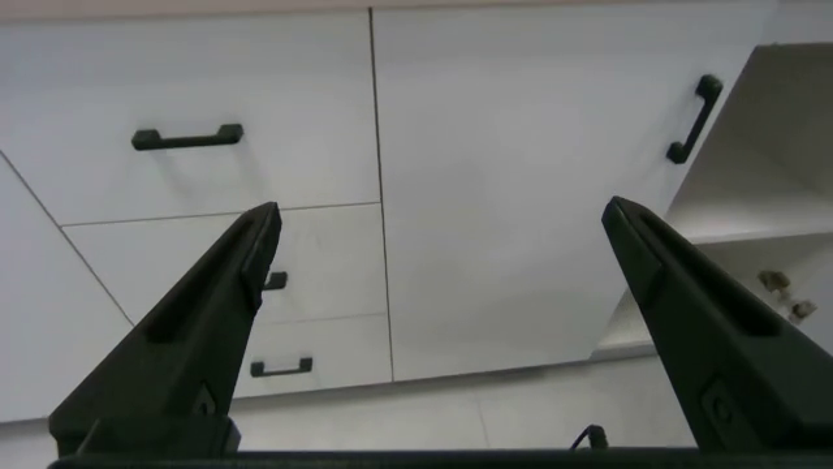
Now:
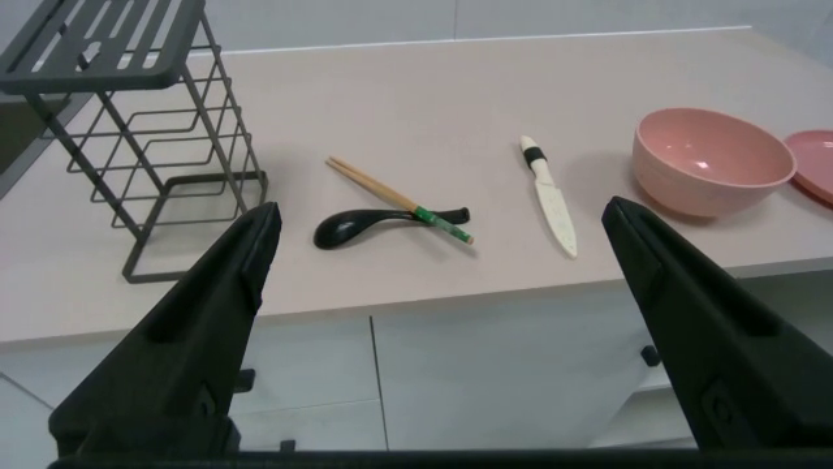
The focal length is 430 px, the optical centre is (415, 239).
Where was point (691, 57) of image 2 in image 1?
out of view
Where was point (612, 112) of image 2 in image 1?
out of view
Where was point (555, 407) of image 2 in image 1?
[571, 252]
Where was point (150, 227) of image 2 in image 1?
out of view
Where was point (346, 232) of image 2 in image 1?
out of view
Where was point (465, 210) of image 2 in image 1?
out of view
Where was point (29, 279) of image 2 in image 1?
out of view
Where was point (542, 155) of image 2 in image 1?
out of view
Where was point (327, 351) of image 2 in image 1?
[324, 89]
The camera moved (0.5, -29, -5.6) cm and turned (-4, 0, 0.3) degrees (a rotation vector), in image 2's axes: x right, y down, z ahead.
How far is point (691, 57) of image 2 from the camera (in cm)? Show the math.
Same point in image 1: out of view, so can't triangulate
Estimated depth ≈ 78.7 cm
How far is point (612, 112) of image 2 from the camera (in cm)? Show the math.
Same point in image 1: out of view, so can't triangulate
Estimated depth ≈ 63.6 cm
